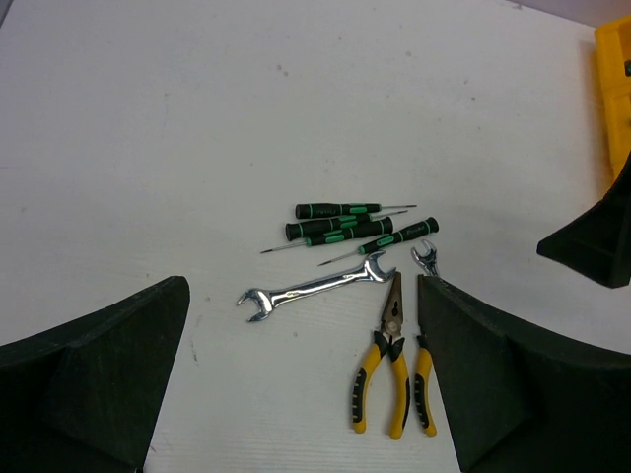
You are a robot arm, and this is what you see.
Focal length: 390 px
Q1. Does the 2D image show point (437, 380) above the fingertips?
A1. no

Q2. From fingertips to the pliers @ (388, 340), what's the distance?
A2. 26.6 centimetres

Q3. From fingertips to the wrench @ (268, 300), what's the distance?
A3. 23.8 centimetres

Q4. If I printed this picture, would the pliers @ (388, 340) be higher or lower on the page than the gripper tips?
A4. lower

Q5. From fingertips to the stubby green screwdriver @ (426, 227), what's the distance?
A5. 31.2 centimetres

